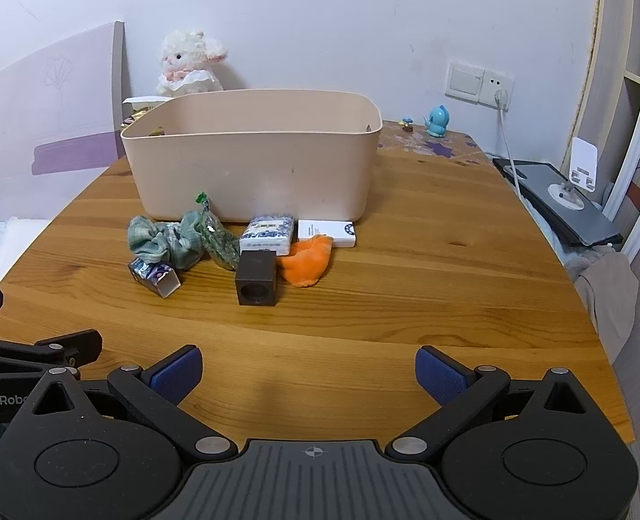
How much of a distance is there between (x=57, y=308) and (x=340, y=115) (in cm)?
43.9

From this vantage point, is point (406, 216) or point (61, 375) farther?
point (406, 216)

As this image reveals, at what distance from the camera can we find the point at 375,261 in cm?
33.3

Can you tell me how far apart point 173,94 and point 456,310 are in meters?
0.628

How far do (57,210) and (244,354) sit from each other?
927 mm

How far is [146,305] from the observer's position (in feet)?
0.897

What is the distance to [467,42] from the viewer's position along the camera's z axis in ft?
1.870

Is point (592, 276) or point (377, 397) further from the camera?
point (592, 276)

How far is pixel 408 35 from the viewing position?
58.2 centimetres

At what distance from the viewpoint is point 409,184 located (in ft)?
1.533

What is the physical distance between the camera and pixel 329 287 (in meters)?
0.302

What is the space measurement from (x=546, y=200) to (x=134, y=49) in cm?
100.0

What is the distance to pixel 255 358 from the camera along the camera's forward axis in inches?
9.51

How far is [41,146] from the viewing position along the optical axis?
65.7cm

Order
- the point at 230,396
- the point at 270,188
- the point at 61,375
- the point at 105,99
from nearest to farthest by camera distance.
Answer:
the point at 61,375, the point at 230,396, the point at 270,188, the point at 105,99

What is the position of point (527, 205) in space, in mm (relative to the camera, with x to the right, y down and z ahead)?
(426, -115, 585)

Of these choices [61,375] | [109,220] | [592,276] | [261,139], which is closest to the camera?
[61,375]

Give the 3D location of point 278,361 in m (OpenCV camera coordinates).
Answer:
(-0.031, 0.076, 0.242)

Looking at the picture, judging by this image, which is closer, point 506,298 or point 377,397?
point 377,397

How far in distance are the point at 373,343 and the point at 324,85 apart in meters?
0.620

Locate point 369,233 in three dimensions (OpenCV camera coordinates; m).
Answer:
(0.055, -0.029, 0.369)

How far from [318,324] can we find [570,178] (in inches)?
23.15

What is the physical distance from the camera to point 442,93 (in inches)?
25.92
